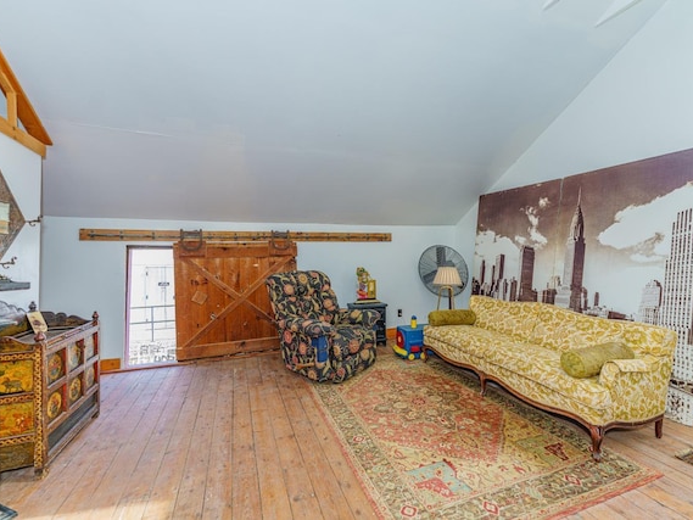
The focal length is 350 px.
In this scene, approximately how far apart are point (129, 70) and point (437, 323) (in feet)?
12.3

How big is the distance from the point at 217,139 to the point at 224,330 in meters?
2.45

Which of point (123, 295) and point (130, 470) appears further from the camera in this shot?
point (123, 295)

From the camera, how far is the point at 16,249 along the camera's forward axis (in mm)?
2523

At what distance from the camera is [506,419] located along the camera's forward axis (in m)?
2.88

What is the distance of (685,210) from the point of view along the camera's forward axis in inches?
113

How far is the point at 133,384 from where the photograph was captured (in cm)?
370

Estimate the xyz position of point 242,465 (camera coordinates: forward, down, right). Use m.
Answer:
(2.29, 1.35, -0.68)

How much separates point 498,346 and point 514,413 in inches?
22.8

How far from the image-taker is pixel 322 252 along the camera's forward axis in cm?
518

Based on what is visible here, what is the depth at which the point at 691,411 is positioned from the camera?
275cm

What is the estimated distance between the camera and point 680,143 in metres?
3.00

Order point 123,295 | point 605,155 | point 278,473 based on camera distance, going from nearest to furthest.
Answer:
point 278,473 < point 605,155 < point 123,295

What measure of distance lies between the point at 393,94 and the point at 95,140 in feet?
8.94

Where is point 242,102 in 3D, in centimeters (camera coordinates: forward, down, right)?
(305, -137, -90)

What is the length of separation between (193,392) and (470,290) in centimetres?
394

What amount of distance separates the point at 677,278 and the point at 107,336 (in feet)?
19.2

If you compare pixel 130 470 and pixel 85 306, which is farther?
pixel 85 306

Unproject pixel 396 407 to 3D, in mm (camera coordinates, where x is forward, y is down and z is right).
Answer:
(3095, 1318, 450)

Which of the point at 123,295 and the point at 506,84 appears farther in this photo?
the point at 123,295

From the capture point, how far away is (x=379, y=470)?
222 cm

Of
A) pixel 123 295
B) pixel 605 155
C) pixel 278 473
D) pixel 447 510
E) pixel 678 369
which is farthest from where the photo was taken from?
pixel 123 295

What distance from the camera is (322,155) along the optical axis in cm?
382
